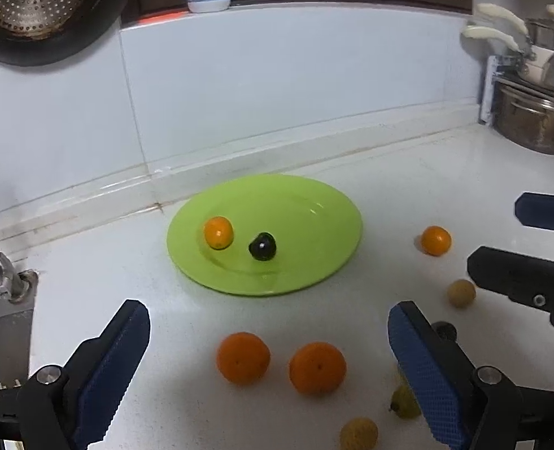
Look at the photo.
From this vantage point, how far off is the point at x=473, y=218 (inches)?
16in
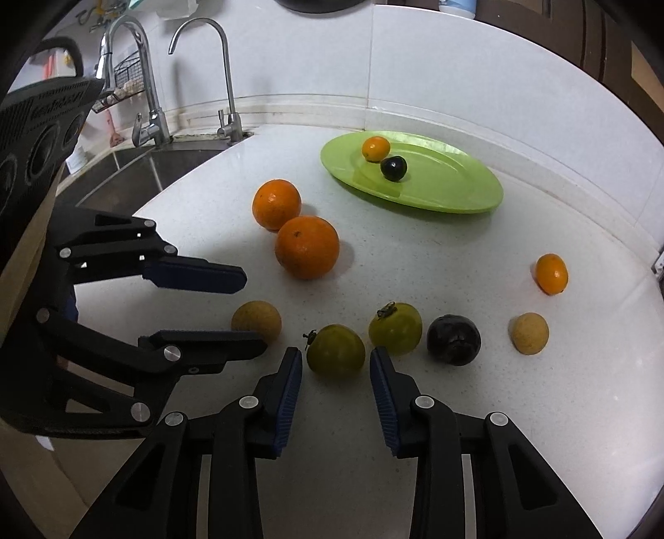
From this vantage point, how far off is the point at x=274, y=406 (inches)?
3in
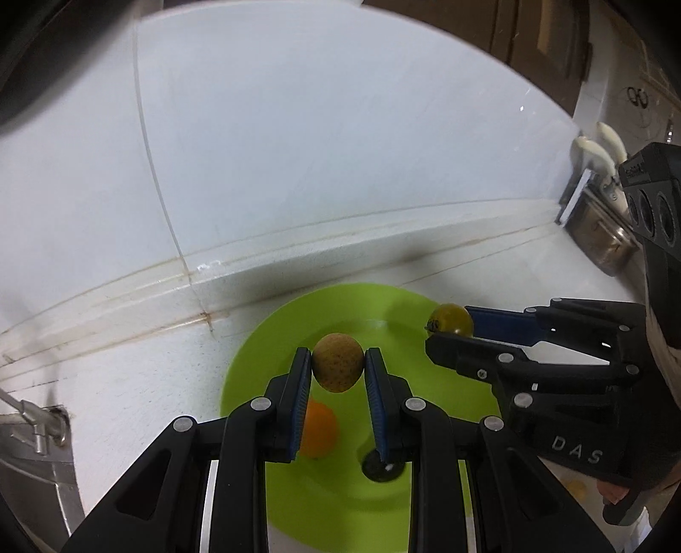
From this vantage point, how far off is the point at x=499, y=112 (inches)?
8in
